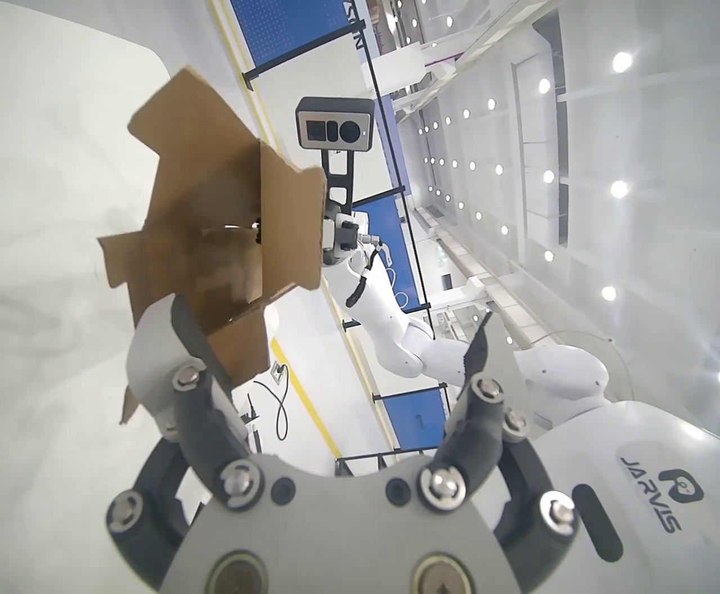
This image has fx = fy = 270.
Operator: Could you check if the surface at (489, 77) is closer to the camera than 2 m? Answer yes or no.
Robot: No.
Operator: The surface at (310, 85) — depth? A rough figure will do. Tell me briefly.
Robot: In camera coordinates, the surface at (310, 85) has a depth of 2.4 m.
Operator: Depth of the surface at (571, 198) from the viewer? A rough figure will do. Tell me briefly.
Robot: Seen from the camera, the surface at (571, 198) lies at a depth of 3.7 m.
